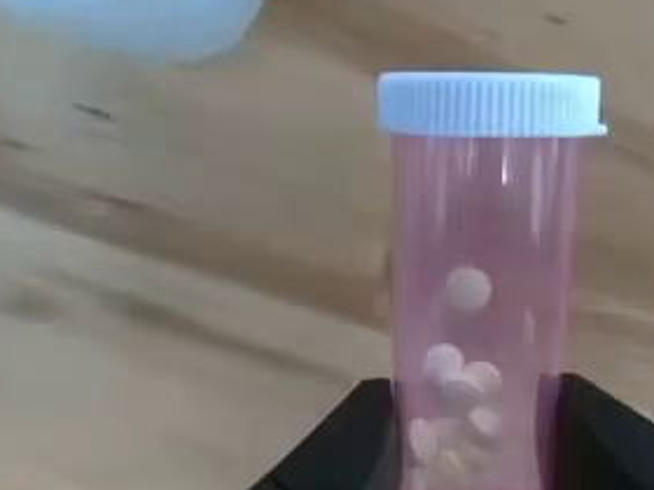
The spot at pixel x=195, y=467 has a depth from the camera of 6 in.
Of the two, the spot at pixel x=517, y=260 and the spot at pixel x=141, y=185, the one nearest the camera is the spot at pixel x=517, y=260.
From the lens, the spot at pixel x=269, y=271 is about 6 in away.
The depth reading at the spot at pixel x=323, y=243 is 5 in.
